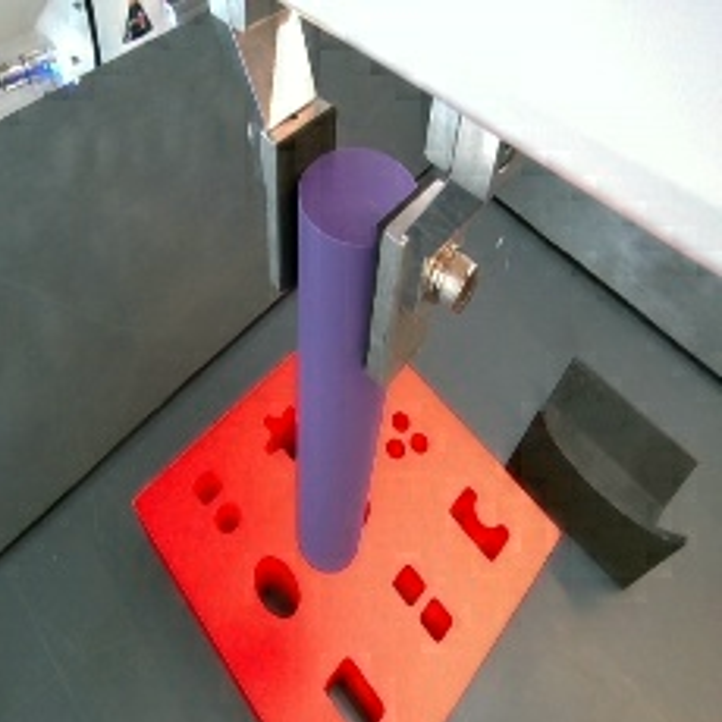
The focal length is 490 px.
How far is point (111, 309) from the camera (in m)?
0.410
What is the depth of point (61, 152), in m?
0.381
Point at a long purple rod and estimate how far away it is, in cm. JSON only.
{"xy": [337, 378], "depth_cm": 15.7}
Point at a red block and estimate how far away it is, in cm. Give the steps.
Location: (393, 616)
Endpoints: (232, 675), (481, 449)
Apparent size = sqrt((481 - 232)^2 + (675 - 449)^2) = 336 px
True size: about 22.5 cm
Distance from the camera = focal length * true size / apparent size = 490 * 22.5 / 336 = 32.8 cm
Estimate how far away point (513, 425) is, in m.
0.462
